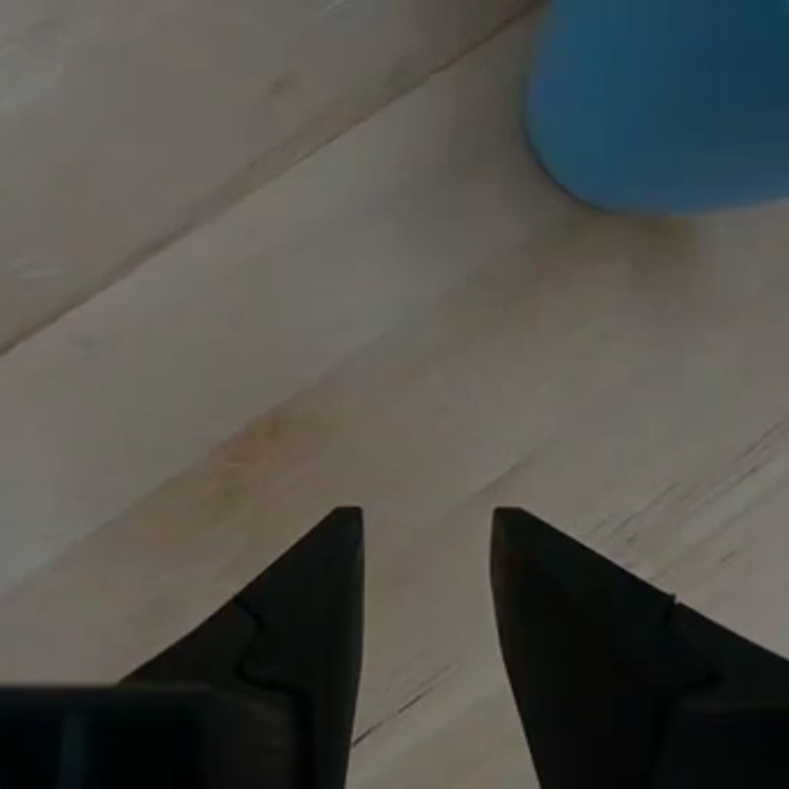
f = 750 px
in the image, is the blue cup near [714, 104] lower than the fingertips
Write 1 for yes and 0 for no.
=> 0
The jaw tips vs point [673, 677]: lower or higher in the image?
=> higher
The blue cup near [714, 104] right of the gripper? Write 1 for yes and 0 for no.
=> 1
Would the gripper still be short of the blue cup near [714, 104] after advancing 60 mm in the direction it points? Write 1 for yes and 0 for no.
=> 0
